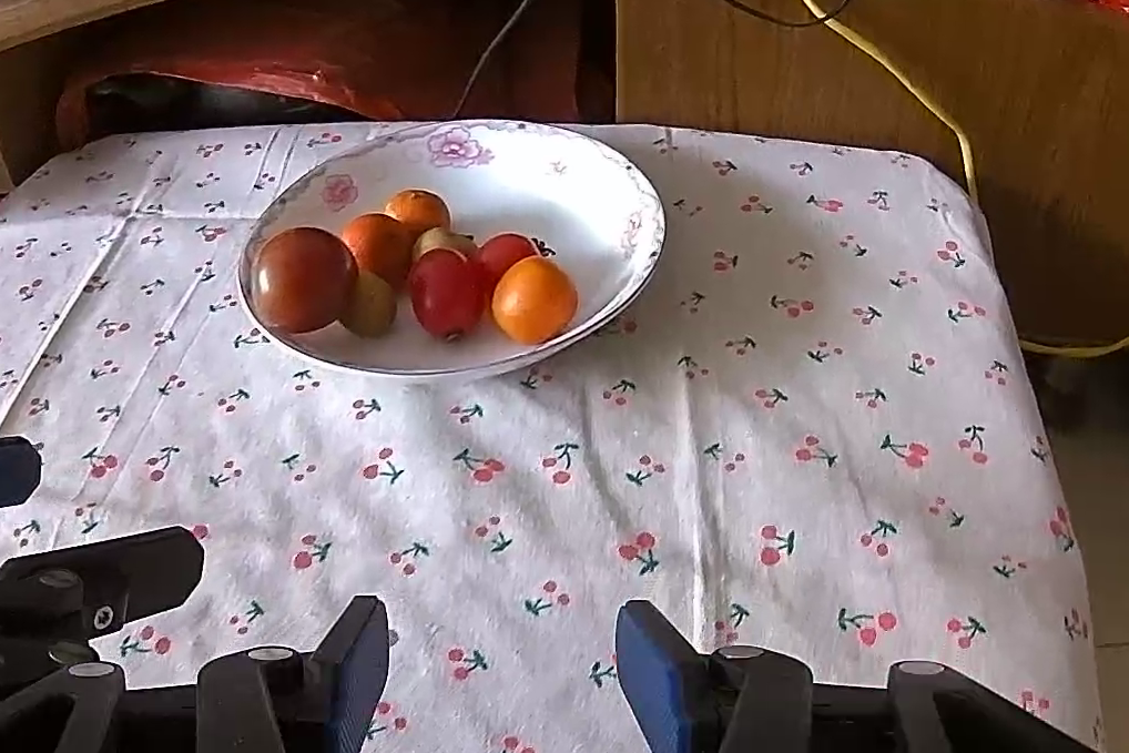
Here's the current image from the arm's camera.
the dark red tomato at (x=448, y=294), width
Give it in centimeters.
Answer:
About 3.1 centimeters.
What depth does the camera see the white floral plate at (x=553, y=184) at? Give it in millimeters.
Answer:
About 389 millimeters.
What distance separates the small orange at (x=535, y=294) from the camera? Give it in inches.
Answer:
About 12.2 inches.
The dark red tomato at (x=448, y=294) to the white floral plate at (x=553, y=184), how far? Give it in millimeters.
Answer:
About 103 millimeters.
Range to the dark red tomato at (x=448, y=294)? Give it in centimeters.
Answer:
About 32.3 centimeters.
